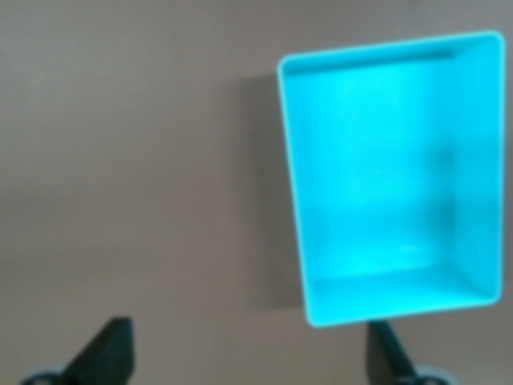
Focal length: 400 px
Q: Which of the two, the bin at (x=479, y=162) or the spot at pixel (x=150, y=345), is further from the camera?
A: The spot at pixel (x=150, y=345) is further.
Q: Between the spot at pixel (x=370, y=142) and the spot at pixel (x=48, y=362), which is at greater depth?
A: The spot at pixel (x=48, y=362), it's more distant.
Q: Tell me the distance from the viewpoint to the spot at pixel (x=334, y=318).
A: Approximately 19.2 inches.
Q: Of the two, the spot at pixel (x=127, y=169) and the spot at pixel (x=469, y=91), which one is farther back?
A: The more distant is the spot at pixel (x=127, y=169).
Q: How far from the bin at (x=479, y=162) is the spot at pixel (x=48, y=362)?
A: Just about 26.3 inches.
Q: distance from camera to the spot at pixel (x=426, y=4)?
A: I'd estimate 19.1 inches.
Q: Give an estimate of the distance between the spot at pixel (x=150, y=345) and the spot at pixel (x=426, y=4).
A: About 23.9 inches apart.
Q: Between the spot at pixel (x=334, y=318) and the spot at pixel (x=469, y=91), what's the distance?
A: Looks like 12.8 inches.
